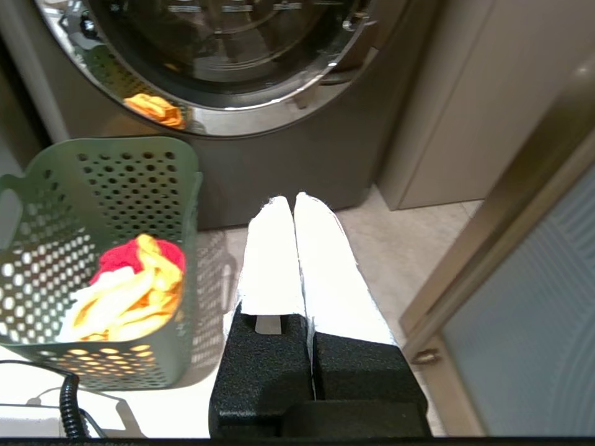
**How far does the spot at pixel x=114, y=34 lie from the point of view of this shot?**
21.7 in

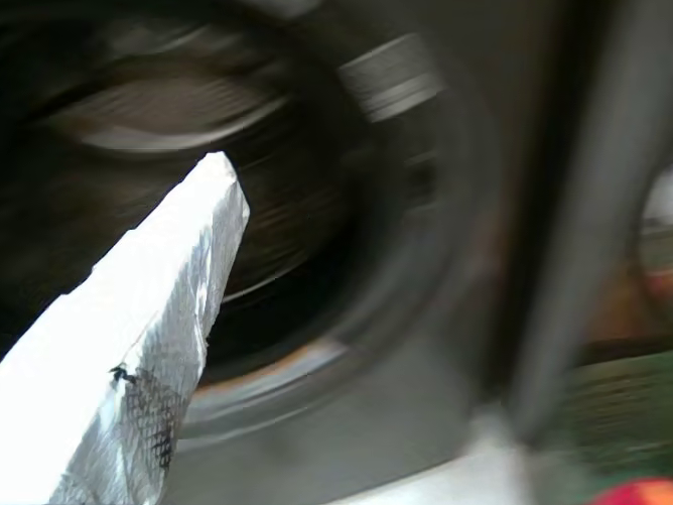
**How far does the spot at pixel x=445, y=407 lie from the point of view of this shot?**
33.5 in

